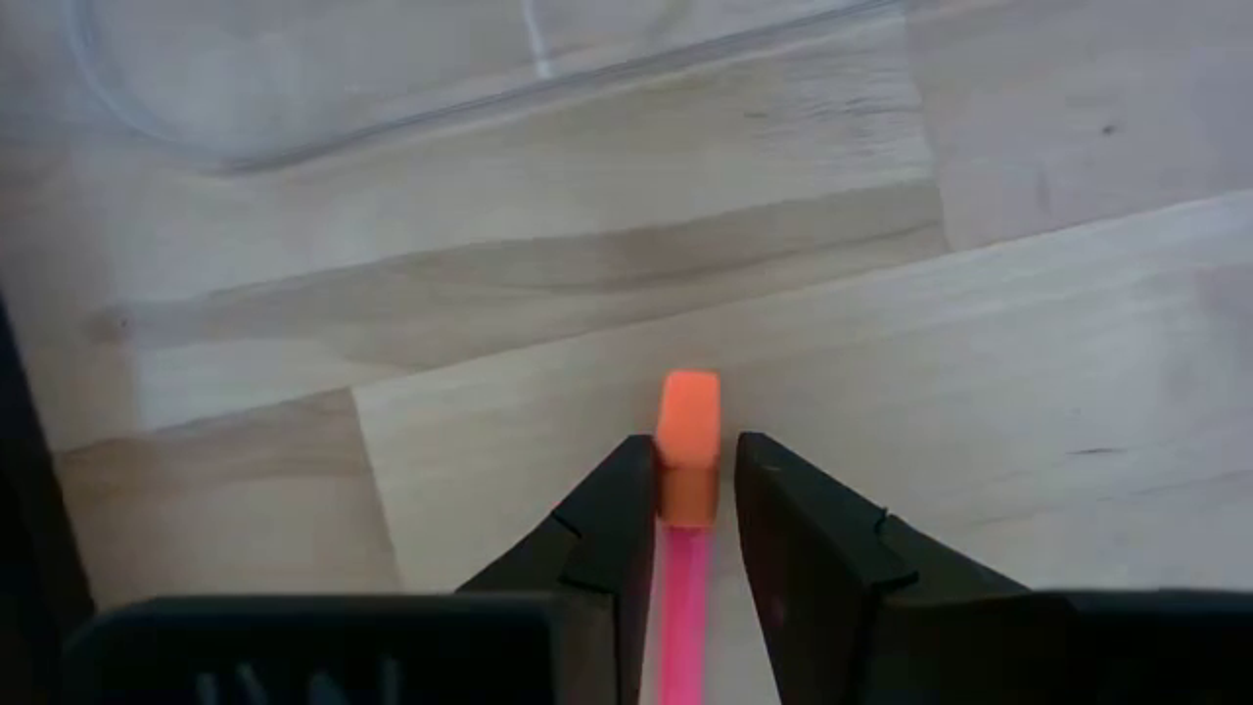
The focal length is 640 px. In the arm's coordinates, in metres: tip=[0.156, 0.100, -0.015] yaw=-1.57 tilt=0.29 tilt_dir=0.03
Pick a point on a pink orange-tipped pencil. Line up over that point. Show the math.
Pink orange-tipped pencil: pixel (684, 488)
Where the gripper would land: (690, 469)
Offset right in the picture ≈ -0.001 m
Offset up in the picture ≈ -0.002 m
Picture right, in the arm's axes = (cos(yaw), sin(yaw)) = (cos(-1.57), sin(-1.57)) = (0.001, -1.000)
Picture up, in the arm's axes = (-sin(yaw), cos(yaw)) = (1.000, 0.001)
Move = offset right × picture right + offset up × picture up = -0.001 × (0.001, -1.000) + (-0.002) × (1.000, 0.001) = (-0.002, 0.001) m
New position = tip + move = (0.156, 0.100) + (-0.002, 0.001) = (0.154, 0.101) m
Distance to move = √((-0.002)² + 0.001²) = 0.002 m
Already lined up (within 0.02 m)? 0.002 < 0.02, so yes
